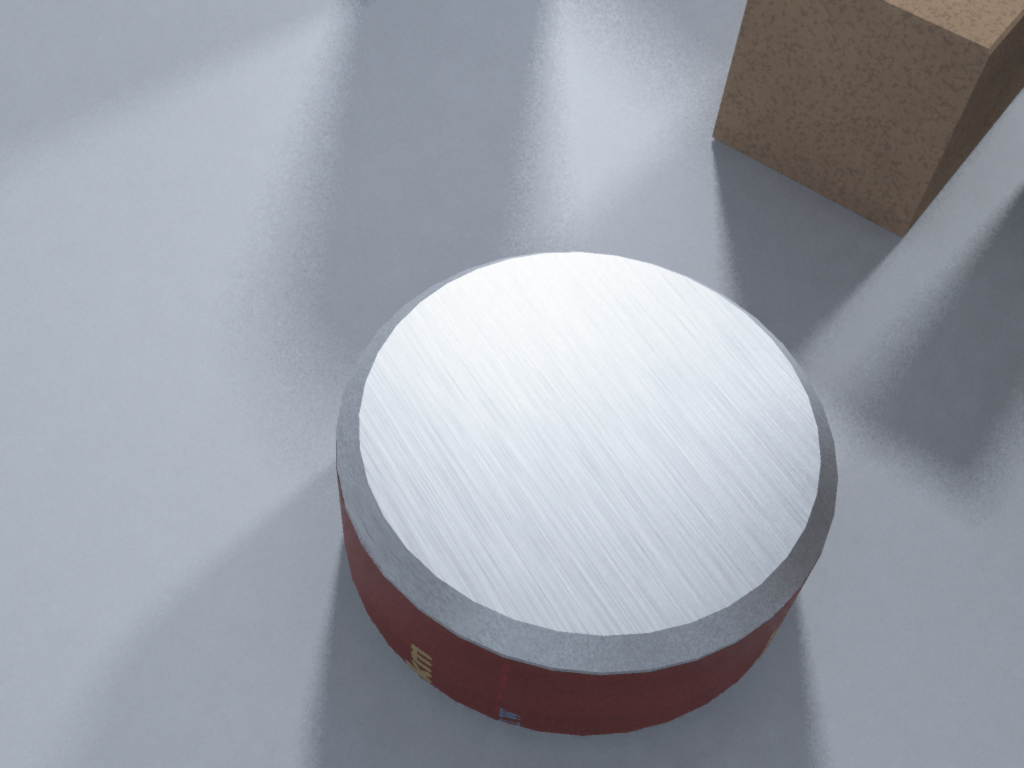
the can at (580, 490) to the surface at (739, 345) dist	1.7 inches
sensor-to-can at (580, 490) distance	7.3 inches
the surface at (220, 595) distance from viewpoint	8.2 inches
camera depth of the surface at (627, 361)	8.0 inches
